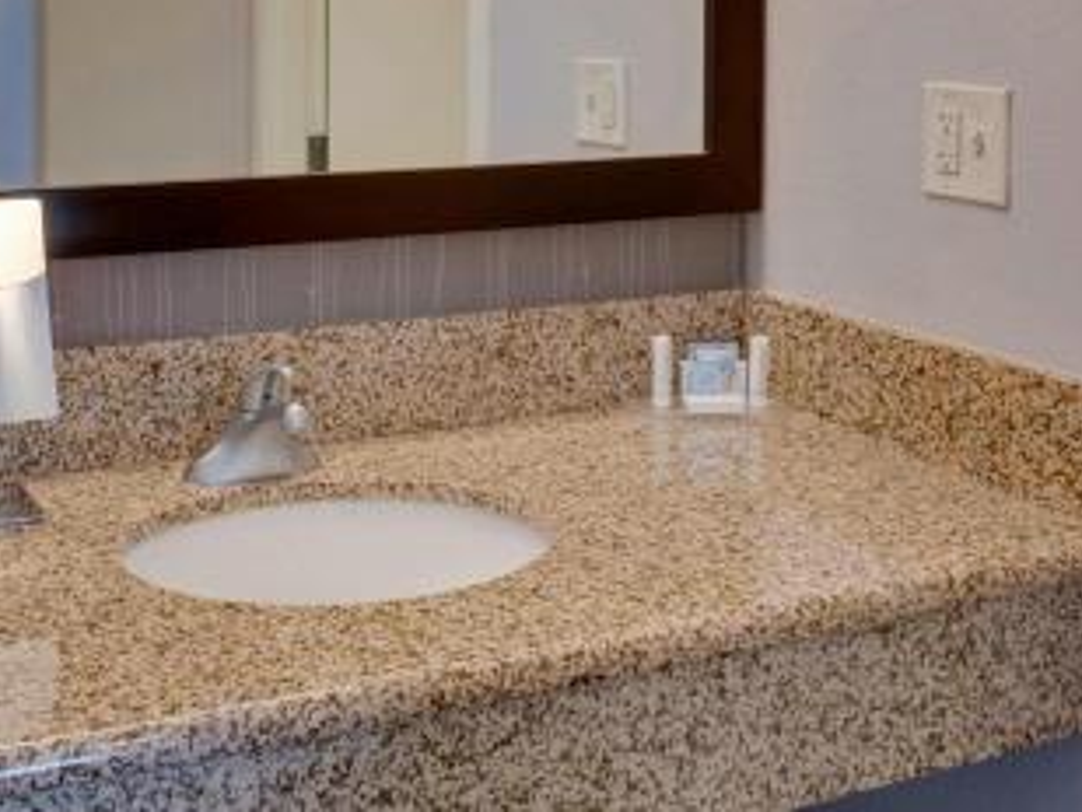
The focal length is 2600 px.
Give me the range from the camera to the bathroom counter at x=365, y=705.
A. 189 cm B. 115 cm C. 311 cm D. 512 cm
A
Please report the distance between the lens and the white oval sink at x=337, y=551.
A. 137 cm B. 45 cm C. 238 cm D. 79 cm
C
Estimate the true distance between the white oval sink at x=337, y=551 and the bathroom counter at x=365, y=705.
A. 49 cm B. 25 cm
A
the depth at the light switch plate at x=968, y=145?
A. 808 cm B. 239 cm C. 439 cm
B
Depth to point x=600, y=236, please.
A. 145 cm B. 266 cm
B
